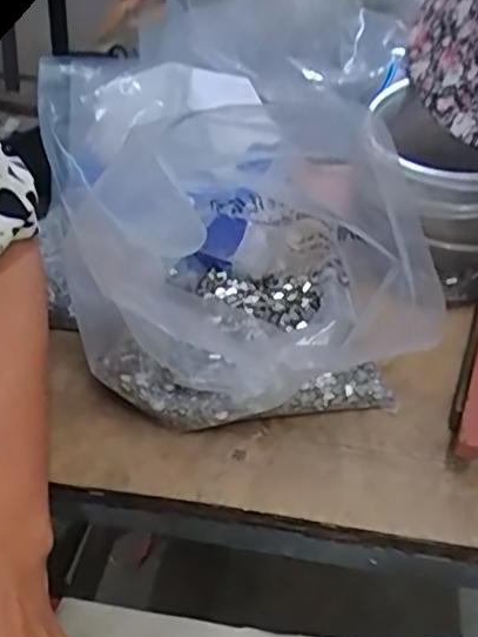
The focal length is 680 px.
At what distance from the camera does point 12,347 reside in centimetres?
32.9

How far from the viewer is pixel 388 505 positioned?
335 millimetres

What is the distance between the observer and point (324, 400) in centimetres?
37.7

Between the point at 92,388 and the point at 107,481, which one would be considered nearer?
the point at 107,481

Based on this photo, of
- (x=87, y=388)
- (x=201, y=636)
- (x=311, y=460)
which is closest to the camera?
(x=201, y=636)

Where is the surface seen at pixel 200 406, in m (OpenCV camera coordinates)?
(-0.021, 0.047, 0.362)

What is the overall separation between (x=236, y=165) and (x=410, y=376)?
0.526ft

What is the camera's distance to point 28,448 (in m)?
0.31

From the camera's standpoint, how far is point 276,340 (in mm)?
397

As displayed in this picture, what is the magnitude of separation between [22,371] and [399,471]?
0.20 metres

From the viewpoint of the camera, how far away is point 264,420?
0.38m

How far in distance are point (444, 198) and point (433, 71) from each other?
0.288 feet

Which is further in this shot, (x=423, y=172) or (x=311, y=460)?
(x=423, y=172)

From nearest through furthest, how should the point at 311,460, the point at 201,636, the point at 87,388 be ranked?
1. the point at 201,636
2. the point at 311,460
3. the point at 87,388

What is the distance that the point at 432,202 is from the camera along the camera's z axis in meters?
0.41

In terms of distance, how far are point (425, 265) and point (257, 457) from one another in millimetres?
168

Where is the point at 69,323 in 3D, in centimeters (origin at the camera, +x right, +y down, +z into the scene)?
(-10.7, 0.4, 42.7)

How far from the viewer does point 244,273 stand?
43.4 cm

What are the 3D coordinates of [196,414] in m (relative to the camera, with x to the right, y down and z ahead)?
(-0.023, 0.051, 0.358)

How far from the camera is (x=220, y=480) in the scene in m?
0.34

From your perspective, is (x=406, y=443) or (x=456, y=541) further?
(x=406, y=443)

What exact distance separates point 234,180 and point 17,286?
0.13 meters

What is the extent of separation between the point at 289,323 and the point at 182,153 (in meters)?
0.12
